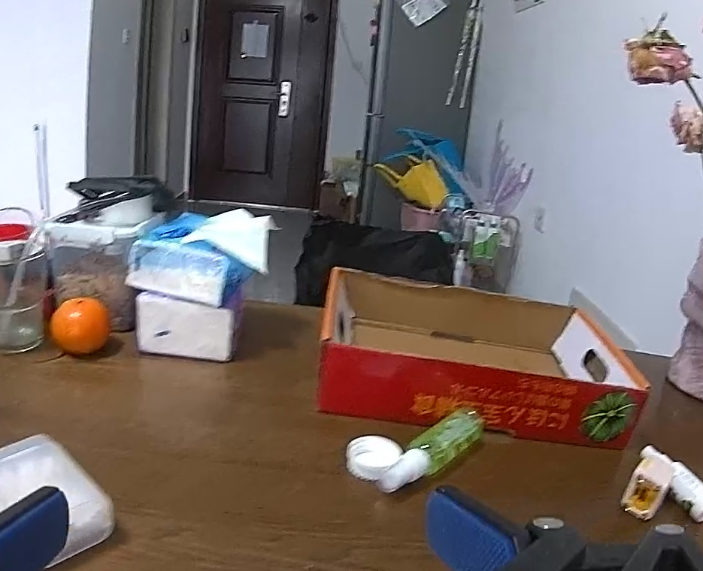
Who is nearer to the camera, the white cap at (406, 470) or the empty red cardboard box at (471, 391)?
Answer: white cap
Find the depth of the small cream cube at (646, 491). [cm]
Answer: 42
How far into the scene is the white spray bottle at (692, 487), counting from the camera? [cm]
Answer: 43
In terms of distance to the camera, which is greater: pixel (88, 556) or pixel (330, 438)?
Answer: pixel (330, 438)
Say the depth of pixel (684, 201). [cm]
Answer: 117
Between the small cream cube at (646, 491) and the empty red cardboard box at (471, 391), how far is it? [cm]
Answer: 19
